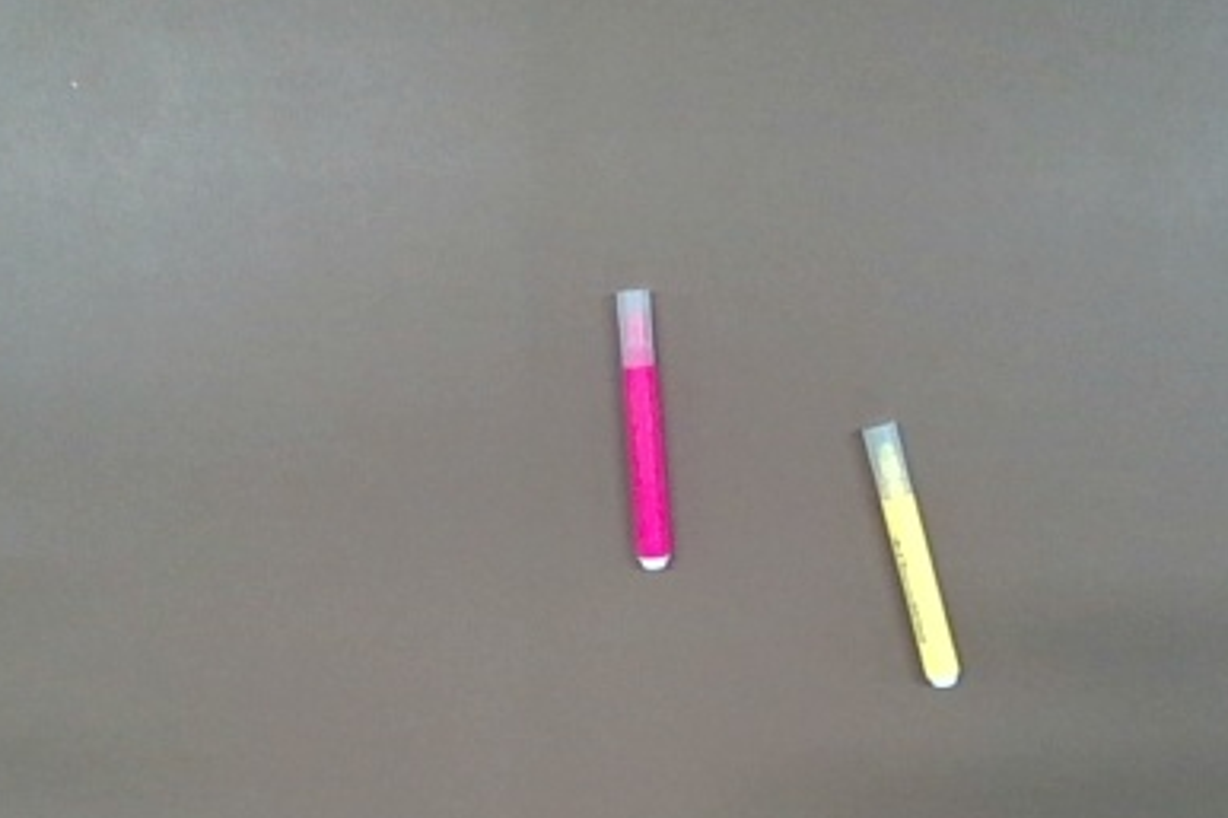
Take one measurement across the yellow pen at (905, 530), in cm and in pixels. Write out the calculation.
True span ≈ 13.2 cm
Edge pixels: (878, 425), (946, 687)
Span in the image = √((946 − 878)² + (687 − 425)²) = 271 px
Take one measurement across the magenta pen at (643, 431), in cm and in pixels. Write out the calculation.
True span ≈ 13.3 cm
Edge pixels: (632, 290), (655, 569)
Span in the image = √((655 − 632)² + (569 − 290)²) = 280 px
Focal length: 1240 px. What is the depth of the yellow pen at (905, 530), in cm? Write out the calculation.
Depth = focal length × true span ÷ span in the image = 1240 × 13.2 ÷ 271 = 60.4 cm
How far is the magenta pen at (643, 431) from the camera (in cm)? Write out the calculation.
Depth = focal length × true span ÷ span in the image = 1240 × 13.3 ÷ 280 = 58.9 cm
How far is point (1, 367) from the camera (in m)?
0.613
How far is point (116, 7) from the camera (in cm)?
57.0
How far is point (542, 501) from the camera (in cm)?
60.3
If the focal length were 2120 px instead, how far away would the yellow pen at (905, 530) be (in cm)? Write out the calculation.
Depth = focal length × true span ÷ span in the image = 2120 × 13.2 ÷ 271 = 103.3 cm
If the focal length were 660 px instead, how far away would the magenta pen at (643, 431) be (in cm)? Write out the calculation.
Depth = focal length × true span ÷ span in the image = 660 × 13.3 ÷ 280 = 31.4 cm
